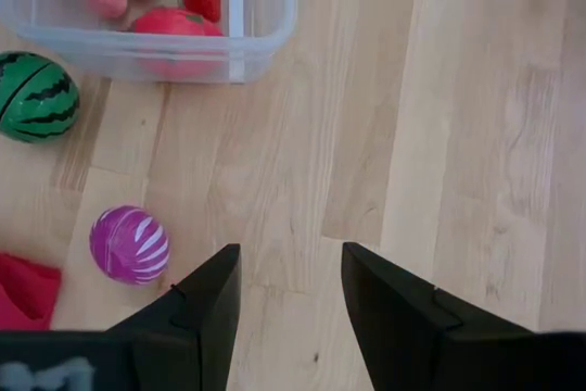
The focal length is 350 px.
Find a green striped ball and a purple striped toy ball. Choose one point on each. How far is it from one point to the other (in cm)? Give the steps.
Green striped ball: pixel (24, 88), depth: about 21.6 cm
Purple striped toy ball: pixel (128, 238), depth: about 22.0 cm
Gap in the image plane: about 11.3 cm
Depth gap = 22.0 - 21.6 = 0.4 cm
Total distance = sqrt(gap in the image plane^2 + depth gap^2) = sqrt(11.3^2 + 0.4^2) = 11.3 cm
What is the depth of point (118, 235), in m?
0.221
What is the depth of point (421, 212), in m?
0.285
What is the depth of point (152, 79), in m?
0.275
